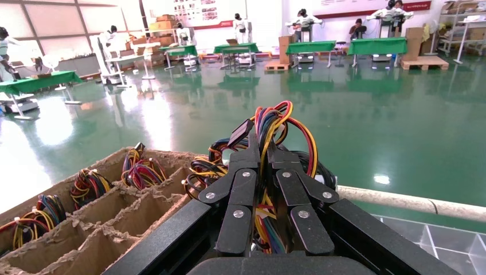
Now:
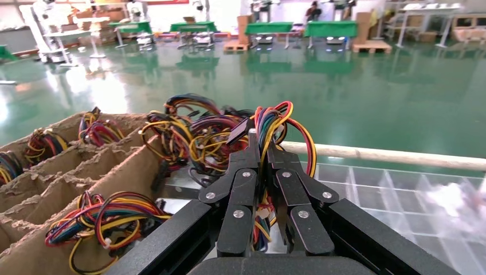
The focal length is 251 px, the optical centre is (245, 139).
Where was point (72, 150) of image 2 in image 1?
[114, 192]
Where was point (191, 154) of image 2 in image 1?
hidden
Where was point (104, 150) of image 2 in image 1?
[144, 195]
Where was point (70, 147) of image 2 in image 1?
[113, 188]
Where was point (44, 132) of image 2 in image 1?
[89, 173]
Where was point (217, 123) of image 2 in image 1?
hidden
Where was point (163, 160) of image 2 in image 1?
hidden
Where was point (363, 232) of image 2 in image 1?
on the gripper
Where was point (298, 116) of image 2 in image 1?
[342, 139]
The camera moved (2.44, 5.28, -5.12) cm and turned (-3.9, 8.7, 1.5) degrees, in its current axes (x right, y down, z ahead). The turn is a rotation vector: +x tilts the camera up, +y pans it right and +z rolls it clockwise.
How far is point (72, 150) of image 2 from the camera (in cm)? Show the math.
Match in image 1: (114, 192)
Lens distortion: small
Without the rotation = (114, 192) rotated by (3.9, -8.7, -1.5) degrees = (65, 183)
Disparity in y = 183 - 150 = 33 px
Pixels from centre = 183 - 139 = 44 px
Depth = (focal length × move down - pixels from centre × move ahead) / disparity = (251 × 5.28 - 44 × (-5.12)) / 33 = (1325.28 - (-225.28)) / 33 = 1550.56 / 33 = 47.0 cm
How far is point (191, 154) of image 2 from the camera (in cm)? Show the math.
Match in image 1: hidden, so can't triangulate
Depth by eye ≈ 38.2 cm
